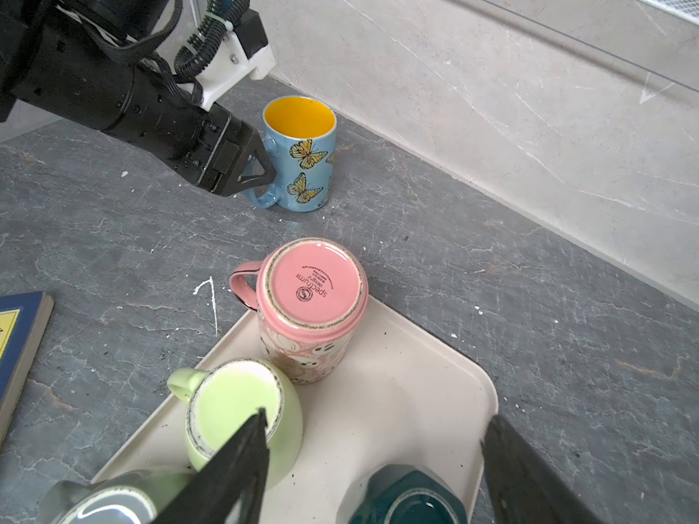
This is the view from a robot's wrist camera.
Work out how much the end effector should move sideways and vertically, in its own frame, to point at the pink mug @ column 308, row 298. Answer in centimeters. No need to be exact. Left by 6 centimeters / down by 5 centimeters
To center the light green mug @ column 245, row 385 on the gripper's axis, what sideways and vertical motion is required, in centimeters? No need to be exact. Left by 9 centimeters / down by 8 centimeters
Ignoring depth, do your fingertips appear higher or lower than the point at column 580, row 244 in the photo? Lower
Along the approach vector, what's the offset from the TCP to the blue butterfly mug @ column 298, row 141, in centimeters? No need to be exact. 30 centimeters
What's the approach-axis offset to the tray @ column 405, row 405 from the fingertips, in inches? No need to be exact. 6 inches
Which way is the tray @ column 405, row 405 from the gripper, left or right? Right
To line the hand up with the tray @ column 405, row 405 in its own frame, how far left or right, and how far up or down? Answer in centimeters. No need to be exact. Right by 2 centimeters / down by 19 centimeters
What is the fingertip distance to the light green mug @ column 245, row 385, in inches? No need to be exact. 6 inches
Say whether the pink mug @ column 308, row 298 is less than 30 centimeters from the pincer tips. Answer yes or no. Yes
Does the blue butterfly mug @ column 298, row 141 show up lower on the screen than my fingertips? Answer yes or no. No
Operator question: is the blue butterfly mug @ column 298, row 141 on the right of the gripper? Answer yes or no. No
